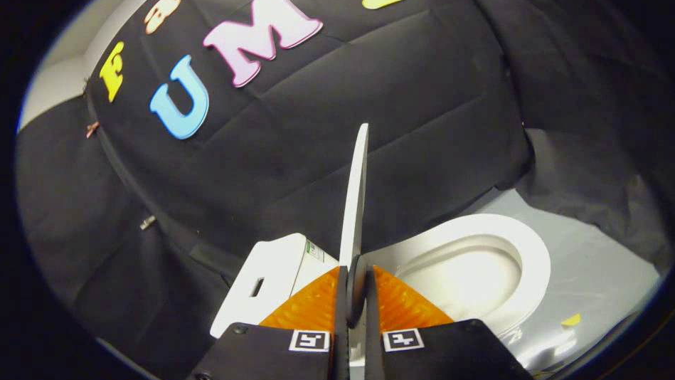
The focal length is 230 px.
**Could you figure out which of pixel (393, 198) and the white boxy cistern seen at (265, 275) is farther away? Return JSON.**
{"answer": "pixel (393, 198)"}

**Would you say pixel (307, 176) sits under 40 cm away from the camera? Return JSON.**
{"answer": false}

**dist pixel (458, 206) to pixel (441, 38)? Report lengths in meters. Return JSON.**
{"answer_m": 0.740}

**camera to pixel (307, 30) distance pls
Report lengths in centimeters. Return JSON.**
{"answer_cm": 56.1}

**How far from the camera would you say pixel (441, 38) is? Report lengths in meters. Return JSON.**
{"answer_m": 0.534}

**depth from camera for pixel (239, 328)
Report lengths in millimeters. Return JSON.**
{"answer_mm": 70}

